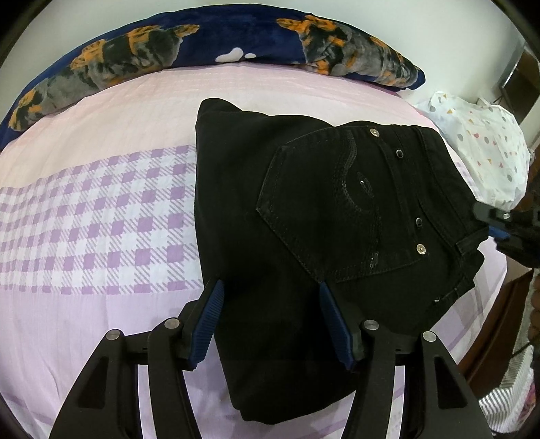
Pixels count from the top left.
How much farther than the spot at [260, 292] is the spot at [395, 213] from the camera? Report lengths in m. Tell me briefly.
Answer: Just about 0.030 metres.
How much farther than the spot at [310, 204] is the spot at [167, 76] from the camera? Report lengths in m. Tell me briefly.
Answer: Just about 0.118 metres.
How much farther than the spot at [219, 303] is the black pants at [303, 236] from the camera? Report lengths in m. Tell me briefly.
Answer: Just about 0.031 metres.
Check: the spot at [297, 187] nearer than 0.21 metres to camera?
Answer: Yes.
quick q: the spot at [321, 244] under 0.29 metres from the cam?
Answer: Yes.
